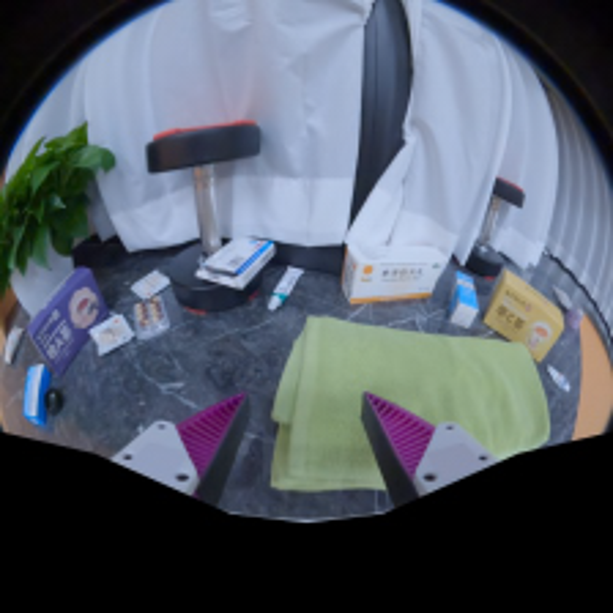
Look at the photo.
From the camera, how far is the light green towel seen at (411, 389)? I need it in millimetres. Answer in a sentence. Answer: Judging by eye, the light green towel seen at (411, 389) is 232 millimeters from the camera.
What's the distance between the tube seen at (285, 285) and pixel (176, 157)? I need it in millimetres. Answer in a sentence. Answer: Taking depth into account, the tube seen at (285, 285) and pixel (176, 157) are 261 millimeters apart.
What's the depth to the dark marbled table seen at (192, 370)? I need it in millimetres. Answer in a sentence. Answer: In this image, the depth of the dark marbled table seen at (192, 370) is roughly 264 millimeters.
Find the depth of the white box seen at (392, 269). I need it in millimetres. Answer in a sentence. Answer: Along the camera's viewing axis, the white box seen at (392, 269) is 346 millimeters out.
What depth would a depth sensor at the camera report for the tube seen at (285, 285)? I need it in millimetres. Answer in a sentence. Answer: From the viewpoint of this photo, the tube seen at (285, 285) is 393 millimeters away.
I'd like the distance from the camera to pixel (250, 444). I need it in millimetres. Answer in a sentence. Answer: The estimated depth of pixel (250, 444) from the camera is 203 millimeters.
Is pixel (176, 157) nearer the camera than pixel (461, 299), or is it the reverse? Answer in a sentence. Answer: Of the two, pixel (176, 157) and pixel (461, 299), the one nearest the camera is pixel (176, 157).
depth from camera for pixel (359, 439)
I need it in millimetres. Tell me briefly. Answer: In camera coordinates, pixel (359, 439) has a depth of 191 millimeters.
